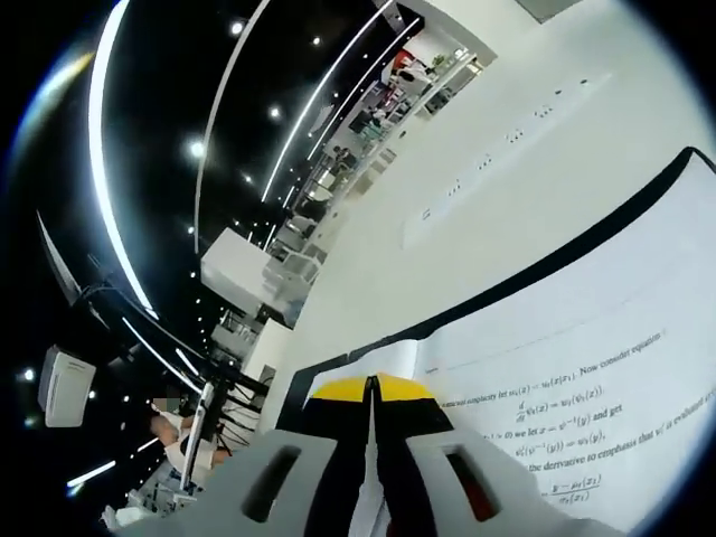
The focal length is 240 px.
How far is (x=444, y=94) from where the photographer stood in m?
2.847

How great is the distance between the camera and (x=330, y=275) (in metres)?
0.528

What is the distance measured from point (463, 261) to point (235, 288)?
14.838 feet

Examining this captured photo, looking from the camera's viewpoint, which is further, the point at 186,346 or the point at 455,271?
the point at 186,346

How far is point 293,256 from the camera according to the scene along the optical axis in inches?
123.88

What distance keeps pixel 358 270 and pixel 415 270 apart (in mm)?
165

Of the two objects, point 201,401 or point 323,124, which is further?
point 323,124

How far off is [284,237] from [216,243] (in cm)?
147.1

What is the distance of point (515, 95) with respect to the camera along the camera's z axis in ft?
0.621

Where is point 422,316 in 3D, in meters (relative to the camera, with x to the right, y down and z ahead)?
(0.037, 0.028, 0.153)

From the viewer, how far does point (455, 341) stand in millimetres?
99

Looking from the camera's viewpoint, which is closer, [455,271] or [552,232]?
[552,232]

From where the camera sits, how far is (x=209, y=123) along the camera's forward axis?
193.8cm

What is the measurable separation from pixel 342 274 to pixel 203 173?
11.537 ft

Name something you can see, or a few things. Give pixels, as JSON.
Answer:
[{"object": "printed page", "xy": [582, 382]}]

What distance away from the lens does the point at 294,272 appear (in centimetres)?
335.0

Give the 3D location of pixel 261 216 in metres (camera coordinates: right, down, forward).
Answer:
(-2.304, -1.246, 4.696)

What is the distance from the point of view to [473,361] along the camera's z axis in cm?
8.4
